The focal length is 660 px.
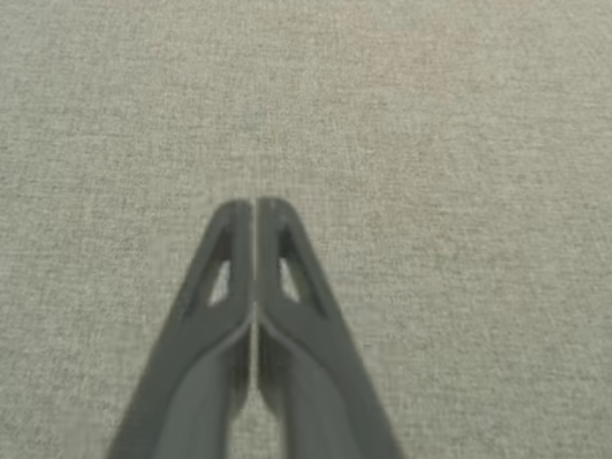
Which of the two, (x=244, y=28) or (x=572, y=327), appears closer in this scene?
(x=572, y=327)

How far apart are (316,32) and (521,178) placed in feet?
0.339

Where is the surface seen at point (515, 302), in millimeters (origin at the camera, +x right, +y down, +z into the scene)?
(58, 20, 191)

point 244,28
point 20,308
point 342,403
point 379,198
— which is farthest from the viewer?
point 244,28

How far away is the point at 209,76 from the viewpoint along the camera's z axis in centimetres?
24.1

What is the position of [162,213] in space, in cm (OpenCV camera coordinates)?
(-4.4, -0.5, 19.7)

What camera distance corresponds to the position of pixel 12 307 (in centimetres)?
17.1

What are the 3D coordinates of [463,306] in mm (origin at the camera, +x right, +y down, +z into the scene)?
(43, 21, 189)

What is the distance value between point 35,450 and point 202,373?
101mm

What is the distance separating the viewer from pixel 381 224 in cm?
20.4

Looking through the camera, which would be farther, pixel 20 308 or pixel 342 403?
pixel 20 308

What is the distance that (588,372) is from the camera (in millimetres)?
181

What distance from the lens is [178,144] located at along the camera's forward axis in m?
0.215

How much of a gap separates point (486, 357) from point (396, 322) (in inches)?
0.96

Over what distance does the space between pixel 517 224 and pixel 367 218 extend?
0.152 feet

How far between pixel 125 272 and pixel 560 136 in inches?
6.21

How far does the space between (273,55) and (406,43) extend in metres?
0.057

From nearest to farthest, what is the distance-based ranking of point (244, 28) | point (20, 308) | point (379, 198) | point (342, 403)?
point (342, 403)
point (20, 308)
point (379, 198)
point (244, 28)

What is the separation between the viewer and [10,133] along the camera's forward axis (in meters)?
0.210

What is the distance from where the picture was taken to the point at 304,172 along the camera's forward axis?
0.700ft

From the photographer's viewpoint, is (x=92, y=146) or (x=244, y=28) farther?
(x=244, y=28)

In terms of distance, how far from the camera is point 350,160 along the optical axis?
0.220m

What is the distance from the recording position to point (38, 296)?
0.174m
